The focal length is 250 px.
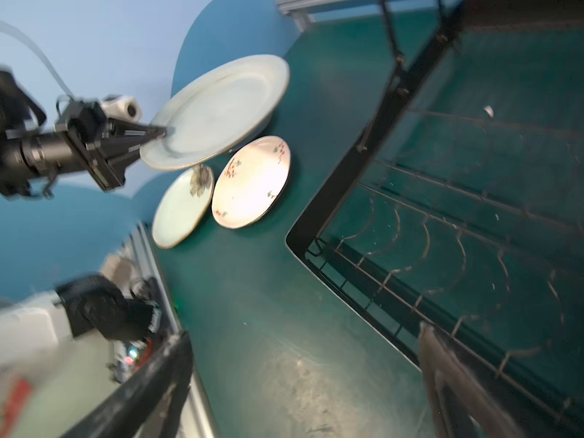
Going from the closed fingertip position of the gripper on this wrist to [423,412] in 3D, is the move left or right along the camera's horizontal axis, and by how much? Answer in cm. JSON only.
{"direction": "right", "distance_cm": 11.6}

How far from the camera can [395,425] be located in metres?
0.24

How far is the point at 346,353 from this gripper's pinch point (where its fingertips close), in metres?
0.22

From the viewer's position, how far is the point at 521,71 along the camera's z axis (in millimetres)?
291

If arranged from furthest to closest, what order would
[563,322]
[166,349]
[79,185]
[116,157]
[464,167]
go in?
[79,185], [116,157], [464,167], [563,322], [166,349]

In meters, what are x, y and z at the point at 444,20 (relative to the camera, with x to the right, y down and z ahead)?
(0.204, -0.249, 0.306)

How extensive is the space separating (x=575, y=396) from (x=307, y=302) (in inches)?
9.43

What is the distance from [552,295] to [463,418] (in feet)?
0.72

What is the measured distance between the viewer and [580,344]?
191mm

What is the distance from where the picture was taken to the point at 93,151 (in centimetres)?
29.9

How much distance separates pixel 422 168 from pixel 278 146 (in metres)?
0.27

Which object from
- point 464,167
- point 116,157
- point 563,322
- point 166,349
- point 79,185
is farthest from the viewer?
point 79,185

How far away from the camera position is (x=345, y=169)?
0.31m

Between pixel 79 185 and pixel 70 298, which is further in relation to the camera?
pixel 79 185

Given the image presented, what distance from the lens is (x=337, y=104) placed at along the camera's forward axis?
1.523 ft

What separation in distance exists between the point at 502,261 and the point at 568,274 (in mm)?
43

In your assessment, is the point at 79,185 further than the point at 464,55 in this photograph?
Yes

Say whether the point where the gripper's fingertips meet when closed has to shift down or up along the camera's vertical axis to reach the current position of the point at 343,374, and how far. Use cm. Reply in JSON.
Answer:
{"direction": "down", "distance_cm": 11.3}

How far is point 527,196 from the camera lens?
241mm

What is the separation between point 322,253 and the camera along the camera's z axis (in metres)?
0.35

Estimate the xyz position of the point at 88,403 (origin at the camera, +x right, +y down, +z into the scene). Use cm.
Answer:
(-37.2, 31.3, 48.7)

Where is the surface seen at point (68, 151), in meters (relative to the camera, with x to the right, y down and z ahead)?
(-0.266, -0.076, 0.296)

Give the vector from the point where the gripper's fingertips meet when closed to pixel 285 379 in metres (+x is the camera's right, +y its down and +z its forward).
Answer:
(-0.009, 0.136, 0.212)

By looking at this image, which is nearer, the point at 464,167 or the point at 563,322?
the point at 563,322

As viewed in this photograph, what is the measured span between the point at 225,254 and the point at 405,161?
33.6 centimetres

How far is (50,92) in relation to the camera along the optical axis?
0.49 m

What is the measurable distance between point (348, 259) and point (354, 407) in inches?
5.63
